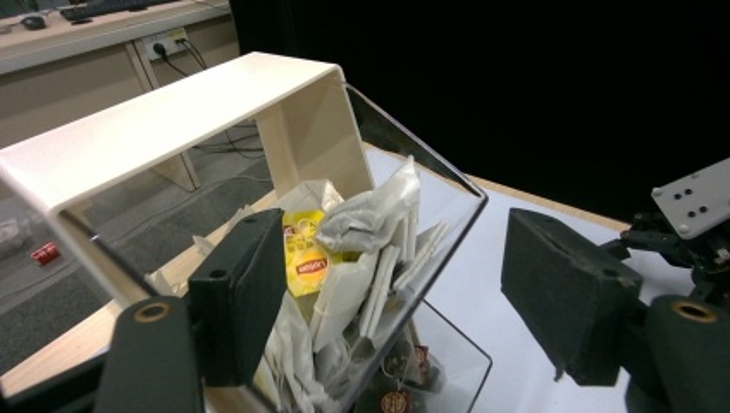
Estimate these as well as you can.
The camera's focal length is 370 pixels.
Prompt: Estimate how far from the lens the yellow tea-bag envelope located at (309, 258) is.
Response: Roughly 0.169 m

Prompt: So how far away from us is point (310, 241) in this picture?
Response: Roughly 0.174 m

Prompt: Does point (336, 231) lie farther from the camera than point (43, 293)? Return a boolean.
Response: False

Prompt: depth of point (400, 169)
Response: Roughly 0.162 m

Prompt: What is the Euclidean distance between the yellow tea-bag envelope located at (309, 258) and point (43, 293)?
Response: Roughly 1.560 m

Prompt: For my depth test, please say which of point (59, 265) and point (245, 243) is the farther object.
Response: Point (59, 265)

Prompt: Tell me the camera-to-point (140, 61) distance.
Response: Roughly 1.305 m

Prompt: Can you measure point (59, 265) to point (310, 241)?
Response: Roughly 1.637 m

